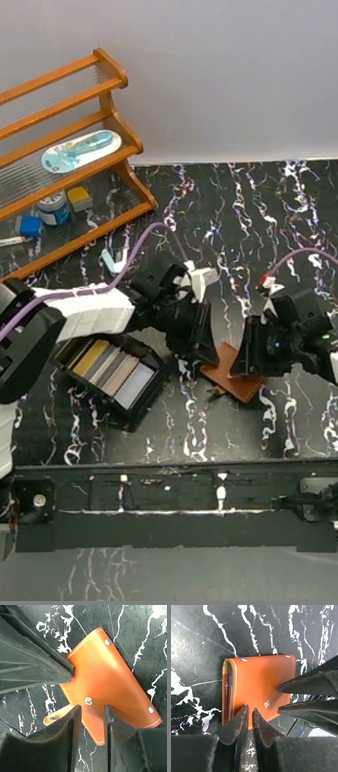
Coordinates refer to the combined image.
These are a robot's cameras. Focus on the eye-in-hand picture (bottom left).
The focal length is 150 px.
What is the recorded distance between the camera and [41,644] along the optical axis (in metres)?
0.134

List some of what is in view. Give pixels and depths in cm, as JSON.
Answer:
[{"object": "pale snap stud", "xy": [88, 700], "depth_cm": 15.9}]

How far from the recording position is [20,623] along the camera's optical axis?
4.76 inches

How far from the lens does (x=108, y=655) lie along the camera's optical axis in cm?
13.7

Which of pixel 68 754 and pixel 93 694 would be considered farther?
pixel 93 694

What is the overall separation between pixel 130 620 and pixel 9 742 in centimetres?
12.9

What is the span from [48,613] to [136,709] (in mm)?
142

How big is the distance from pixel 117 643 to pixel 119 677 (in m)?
0.033

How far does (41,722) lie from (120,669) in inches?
7.01

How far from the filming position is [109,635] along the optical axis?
5.63 inches

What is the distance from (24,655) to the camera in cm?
12.1

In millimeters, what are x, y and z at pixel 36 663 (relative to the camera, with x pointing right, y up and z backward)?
(-38, 20, -129)

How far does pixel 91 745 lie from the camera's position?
21.2 cm

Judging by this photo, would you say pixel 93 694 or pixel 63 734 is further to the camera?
pixel 93 694

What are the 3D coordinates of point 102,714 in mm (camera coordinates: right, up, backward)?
(20, -27, -158)

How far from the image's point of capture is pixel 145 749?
3.0cm

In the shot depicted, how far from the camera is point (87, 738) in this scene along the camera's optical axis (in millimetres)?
210

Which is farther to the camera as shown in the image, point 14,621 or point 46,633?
point 46,633
